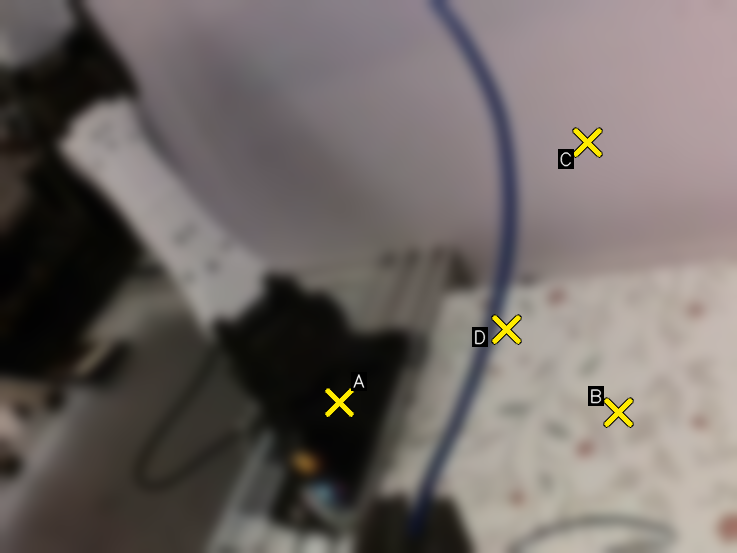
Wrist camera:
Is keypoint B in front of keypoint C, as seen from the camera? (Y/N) Y
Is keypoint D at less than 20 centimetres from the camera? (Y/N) N
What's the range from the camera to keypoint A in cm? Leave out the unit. 43.0
